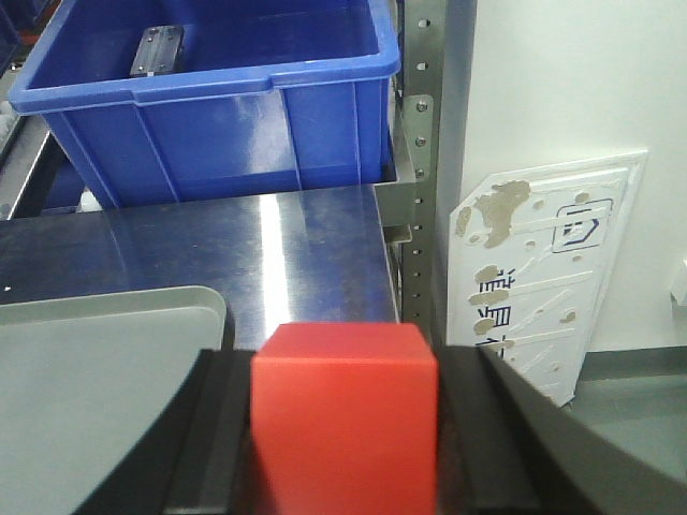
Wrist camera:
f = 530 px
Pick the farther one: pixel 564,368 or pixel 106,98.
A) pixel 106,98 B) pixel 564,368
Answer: B
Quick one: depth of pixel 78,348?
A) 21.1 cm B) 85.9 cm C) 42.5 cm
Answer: C
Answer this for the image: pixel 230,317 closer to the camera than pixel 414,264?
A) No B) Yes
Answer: B
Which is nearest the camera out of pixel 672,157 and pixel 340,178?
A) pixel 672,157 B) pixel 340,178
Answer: B
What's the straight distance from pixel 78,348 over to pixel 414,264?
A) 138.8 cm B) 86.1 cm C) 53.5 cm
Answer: C
